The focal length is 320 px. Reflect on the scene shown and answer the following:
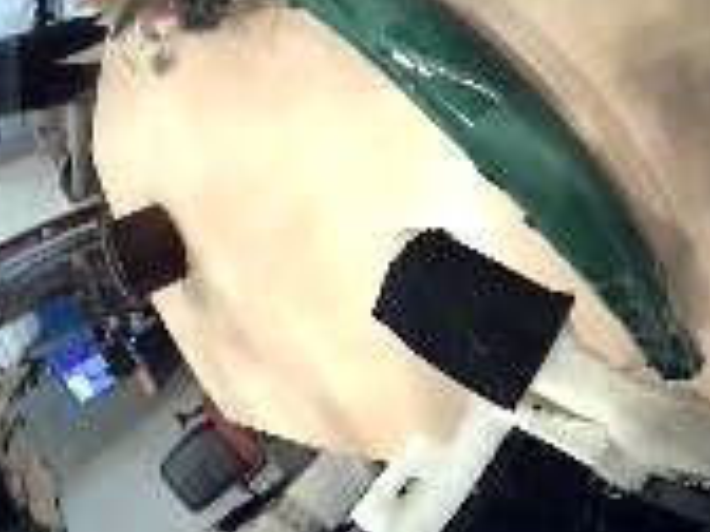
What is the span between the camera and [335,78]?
0.175 metres

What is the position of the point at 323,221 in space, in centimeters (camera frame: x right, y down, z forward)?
(-2.3, -3.2, 23.1)

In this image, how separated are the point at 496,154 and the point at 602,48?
73 millimetres

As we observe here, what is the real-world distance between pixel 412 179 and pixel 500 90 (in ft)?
0.280

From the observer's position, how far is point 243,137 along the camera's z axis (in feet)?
0.821

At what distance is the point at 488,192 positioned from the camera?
0.489ft

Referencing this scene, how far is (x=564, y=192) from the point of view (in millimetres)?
92

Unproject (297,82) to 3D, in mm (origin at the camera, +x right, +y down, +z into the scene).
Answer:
(-40, -121, 193)

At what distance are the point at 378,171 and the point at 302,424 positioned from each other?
1.260 ft

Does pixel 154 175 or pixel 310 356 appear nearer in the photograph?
pixel 310 356

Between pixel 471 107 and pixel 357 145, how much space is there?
9.9cm

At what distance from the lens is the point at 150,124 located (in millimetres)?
361

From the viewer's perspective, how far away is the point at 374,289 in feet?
0.746

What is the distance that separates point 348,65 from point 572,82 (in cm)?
12.1

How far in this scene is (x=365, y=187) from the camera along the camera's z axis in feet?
0.640

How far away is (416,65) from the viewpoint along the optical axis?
9.4 cm

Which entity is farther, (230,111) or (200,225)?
(200,225)

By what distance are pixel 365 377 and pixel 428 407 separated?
0.064 metres

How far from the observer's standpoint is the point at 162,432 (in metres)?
2.088

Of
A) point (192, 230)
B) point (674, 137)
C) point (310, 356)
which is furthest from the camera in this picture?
point (192, 230)

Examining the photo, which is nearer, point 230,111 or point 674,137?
point 674,137

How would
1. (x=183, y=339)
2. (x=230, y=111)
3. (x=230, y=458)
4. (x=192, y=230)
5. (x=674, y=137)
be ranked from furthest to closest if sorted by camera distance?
(x=230, y=458) → (x=183, y=339) → (x=192, y=230) → (x=230, y=111) → (x=674, y=137)

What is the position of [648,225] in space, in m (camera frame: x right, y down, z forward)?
(0.130, -0.017, 0.106)
